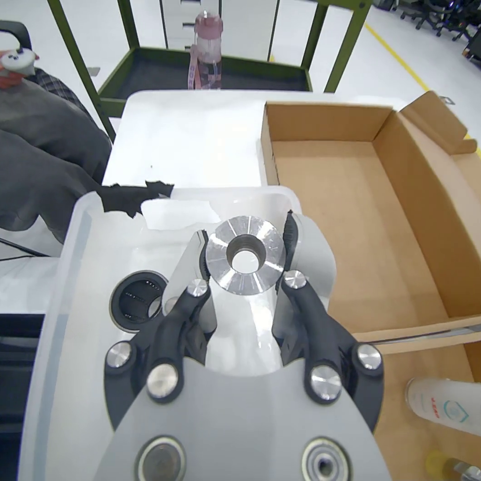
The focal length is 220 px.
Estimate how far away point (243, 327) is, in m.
0.239
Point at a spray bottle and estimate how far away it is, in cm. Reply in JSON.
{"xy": [467, 410], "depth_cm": 14.5}
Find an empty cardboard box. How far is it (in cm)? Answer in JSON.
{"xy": [356, 220], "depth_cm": 30.7}
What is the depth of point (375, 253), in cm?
28.6
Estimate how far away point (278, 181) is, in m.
0.253
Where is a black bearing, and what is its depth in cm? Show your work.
Pixel: (137, 297)
Edges: (128, 331), (143, 271)
Apparent span = √((143 - 128)² + (331 - 271)²) = 62 px
Physical span ≈ 5.0 cm
Distance = focal length · physical span / apparent span = 220 · 5.0 / 62 = 17.7 cm
